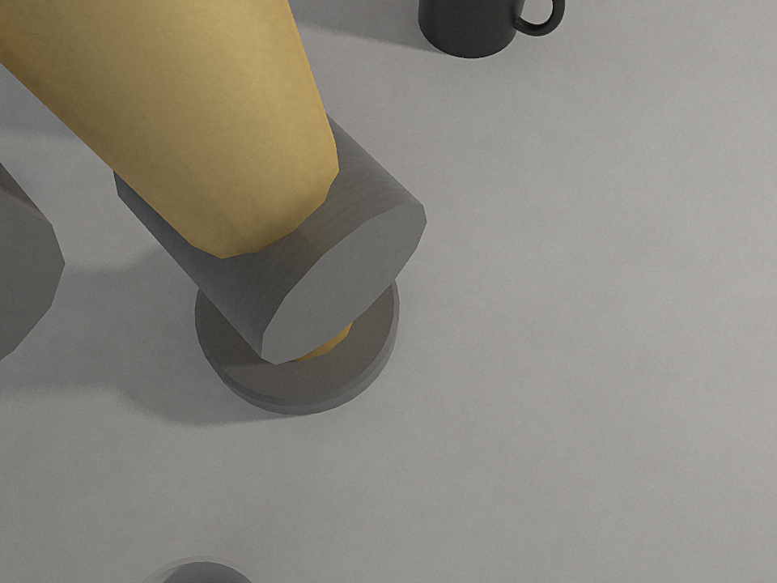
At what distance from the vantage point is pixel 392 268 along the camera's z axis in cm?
37.4

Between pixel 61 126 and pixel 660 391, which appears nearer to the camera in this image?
pixel 660 391

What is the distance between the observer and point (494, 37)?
1.939ft

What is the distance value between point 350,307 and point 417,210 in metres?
0.068

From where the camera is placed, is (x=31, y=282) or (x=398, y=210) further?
(x=398, y=210)

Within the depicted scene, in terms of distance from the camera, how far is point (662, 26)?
0.629 meters

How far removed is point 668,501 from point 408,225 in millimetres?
281

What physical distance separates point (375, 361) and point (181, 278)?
0.546 ft

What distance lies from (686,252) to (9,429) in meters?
0.512

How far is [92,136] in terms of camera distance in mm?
211

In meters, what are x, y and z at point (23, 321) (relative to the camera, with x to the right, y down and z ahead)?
(-0.140, 0.011, 0.268)

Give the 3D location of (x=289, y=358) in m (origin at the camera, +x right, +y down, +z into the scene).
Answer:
(-0.051, 0.034, 0.358)

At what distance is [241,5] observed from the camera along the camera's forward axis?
18.2 centimetres

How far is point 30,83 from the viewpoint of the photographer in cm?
18.9

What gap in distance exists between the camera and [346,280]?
1.096 ft

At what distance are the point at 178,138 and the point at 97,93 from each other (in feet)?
0.095

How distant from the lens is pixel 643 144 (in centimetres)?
58.0

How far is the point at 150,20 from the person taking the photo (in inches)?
6.40

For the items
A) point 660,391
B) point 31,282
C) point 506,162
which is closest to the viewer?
point 31,282

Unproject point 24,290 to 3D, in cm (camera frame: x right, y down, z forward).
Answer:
(-13.3, 0.0, 25.5)

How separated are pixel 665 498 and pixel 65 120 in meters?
0.431

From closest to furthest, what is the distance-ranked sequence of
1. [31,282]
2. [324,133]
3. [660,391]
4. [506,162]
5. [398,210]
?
[31,282]
[324,133]
[398,210]
[660,391]
[506,162]
